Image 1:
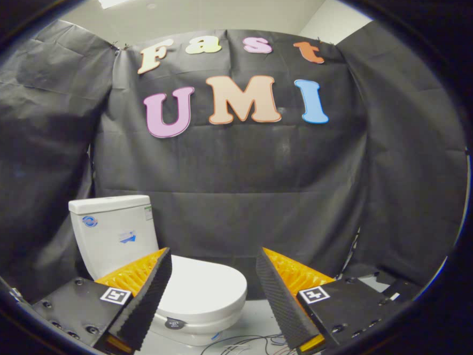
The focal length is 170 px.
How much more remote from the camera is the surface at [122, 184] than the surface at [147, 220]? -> 6.0 inches
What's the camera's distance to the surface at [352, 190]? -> 32.2 inches
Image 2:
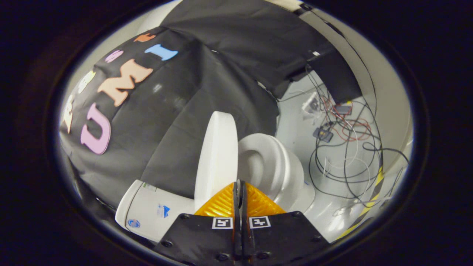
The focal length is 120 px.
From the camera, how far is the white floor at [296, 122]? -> 31.6 inches
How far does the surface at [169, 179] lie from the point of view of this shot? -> 24.2 inches
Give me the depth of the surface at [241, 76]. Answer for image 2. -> 36.3 inches
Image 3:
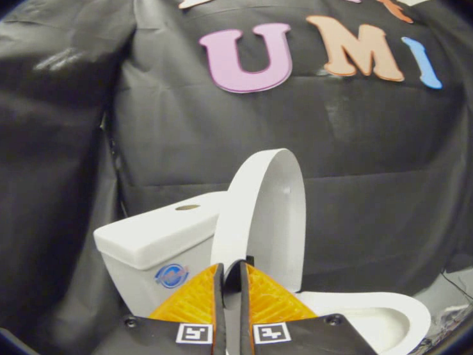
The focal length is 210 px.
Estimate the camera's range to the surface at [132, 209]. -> 26.5 inches
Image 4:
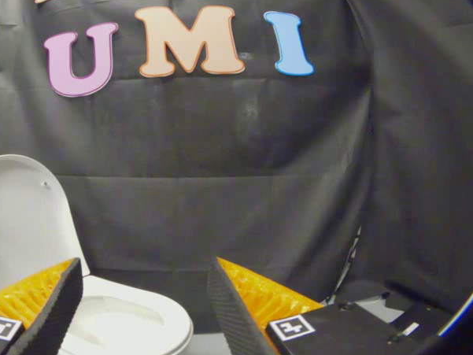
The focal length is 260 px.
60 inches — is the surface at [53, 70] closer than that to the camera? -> Yes
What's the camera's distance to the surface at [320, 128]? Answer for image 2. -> 22.6 inches
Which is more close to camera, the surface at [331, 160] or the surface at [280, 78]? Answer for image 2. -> The surface at [331, 160]
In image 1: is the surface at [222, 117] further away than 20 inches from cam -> Yes
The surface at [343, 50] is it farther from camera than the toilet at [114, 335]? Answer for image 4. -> Yes
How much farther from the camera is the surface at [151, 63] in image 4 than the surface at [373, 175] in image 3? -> 4.4 inches
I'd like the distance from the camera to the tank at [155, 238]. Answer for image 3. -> 9.0 inches
